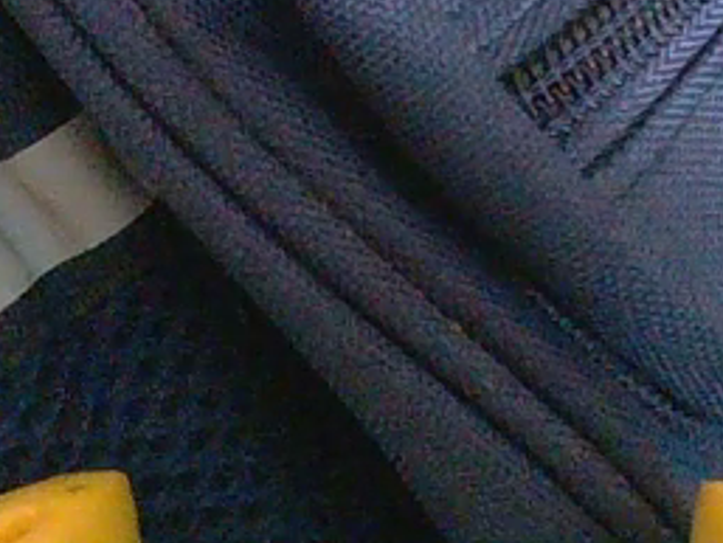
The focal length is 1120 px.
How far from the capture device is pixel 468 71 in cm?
10.1

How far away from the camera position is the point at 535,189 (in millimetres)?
103

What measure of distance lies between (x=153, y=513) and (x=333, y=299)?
0.02 meters

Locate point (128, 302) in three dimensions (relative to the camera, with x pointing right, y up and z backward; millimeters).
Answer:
(-21, -3, -104)

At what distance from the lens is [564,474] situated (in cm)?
10.1

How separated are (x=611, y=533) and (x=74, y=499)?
0.150ft

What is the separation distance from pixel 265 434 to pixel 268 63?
0.112 feet

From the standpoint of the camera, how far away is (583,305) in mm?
106

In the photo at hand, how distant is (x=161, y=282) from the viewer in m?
0.10

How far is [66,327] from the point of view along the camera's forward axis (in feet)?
0.33

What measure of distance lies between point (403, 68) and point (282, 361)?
0.098 feet

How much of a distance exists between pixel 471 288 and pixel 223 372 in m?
0.02

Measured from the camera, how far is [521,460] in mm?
102

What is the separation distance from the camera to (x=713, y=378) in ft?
0.36

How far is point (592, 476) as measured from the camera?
0.10 metres

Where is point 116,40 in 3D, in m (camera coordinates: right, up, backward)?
(-0.021, 0.019, -0.092)

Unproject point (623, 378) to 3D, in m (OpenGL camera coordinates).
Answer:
(0.025, -0.010, -0.109)
